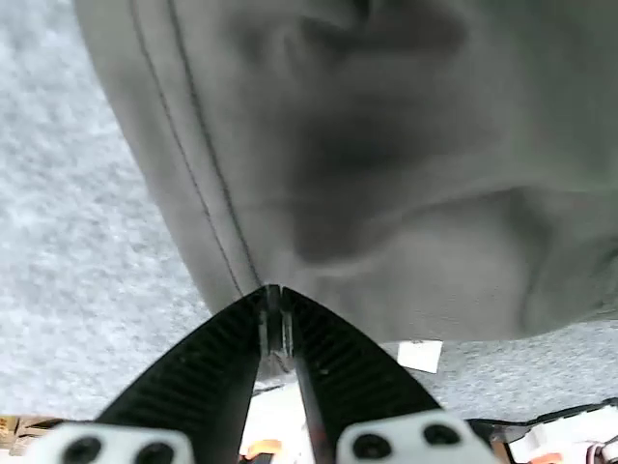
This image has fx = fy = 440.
What is the distance between the camera and the white label at (420, 357)?
0.222m
What is the distance between the camera and the spot at (191, 82)?
0.099m
What is the distance between the camera and the spot at (127, 303)?
0.165m
What is the distance between the camera and the spot at (543, 123)?
0.115m
